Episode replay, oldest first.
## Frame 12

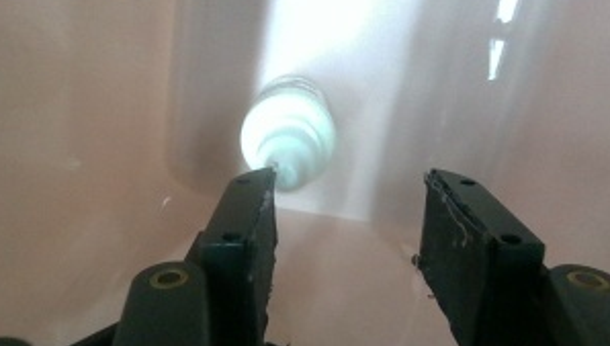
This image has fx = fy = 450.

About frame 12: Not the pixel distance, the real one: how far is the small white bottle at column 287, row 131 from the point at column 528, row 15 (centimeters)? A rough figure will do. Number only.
11
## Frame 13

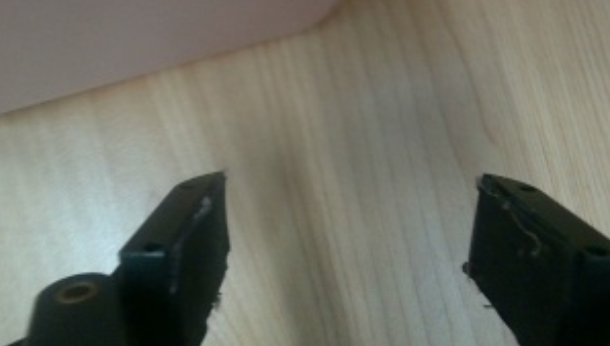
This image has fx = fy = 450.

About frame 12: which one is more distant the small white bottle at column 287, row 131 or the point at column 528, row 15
point at column 528, row 15
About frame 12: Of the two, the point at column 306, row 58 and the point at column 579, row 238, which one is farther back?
point at column 579, row 238
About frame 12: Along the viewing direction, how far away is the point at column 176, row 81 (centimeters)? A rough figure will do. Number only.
18
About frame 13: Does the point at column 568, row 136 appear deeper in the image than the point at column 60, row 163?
Yes.
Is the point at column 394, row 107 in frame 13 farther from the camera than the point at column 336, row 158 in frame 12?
No.
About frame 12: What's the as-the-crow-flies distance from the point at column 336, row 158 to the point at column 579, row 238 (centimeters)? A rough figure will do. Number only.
12
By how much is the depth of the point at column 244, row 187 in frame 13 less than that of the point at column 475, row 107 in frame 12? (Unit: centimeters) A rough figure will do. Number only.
3
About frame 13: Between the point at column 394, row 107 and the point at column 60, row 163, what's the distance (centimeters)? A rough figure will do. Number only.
12
